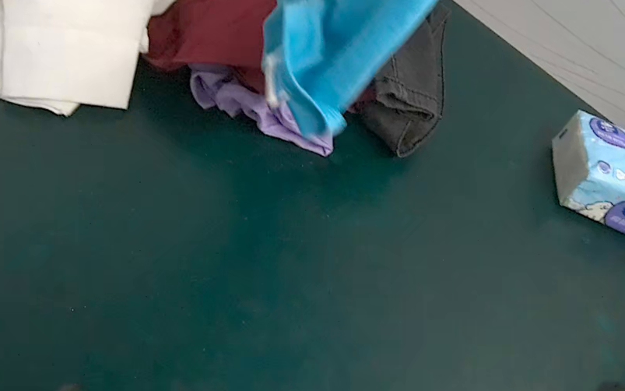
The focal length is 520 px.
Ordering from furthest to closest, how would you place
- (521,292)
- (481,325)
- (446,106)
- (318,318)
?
(446,106) > (521,292) > (481,325) > (318,318)

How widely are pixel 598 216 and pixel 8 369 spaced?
1.758 ft

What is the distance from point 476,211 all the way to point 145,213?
308 mm

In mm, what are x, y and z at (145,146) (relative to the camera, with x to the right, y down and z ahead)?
(-136, -41, 443)

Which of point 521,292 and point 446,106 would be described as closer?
point 521,292

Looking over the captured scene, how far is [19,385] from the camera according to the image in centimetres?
32.8

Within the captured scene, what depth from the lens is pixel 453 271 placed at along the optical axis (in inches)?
18.39

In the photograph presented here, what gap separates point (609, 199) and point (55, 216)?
510 mm

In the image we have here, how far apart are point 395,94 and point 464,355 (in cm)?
20.8

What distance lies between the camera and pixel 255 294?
0.401 metres

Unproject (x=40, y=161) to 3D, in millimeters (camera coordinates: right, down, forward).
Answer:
(-202, -27, 408)

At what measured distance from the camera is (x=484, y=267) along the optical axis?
0.479m

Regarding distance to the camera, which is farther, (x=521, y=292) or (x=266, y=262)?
(x=521, y=292)

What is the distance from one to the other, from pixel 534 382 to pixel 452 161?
0.690 feet

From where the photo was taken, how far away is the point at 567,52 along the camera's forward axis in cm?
71.4

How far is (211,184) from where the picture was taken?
441 millimetres

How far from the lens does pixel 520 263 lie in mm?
495

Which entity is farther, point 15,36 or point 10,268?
point 15,36

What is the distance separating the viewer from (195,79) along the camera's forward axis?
47.9 cm

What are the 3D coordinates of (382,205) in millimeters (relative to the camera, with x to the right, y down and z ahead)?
(66, 6, 483)

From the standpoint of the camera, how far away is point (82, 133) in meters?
0.431

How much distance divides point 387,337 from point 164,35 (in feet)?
1.047

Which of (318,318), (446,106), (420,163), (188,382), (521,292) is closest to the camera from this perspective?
(188,382)
